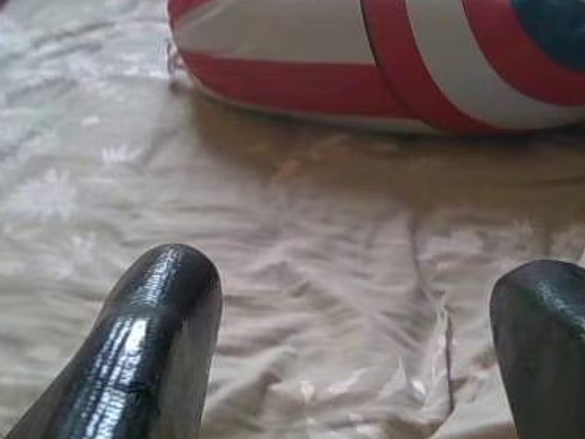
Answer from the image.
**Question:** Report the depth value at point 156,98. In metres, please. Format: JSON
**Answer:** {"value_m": 0.761}

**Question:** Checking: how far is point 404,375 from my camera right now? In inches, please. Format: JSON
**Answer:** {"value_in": 16.9}

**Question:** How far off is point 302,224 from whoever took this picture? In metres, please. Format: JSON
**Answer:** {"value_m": 0.573}

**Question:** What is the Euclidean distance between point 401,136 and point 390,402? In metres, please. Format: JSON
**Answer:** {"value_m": 0.357}

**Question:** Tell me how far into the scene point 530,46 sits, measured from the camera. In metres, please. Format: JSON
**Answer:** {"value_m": 0.593}

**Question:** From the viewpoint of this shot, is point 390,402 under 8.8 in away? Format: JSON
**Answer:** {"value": false}

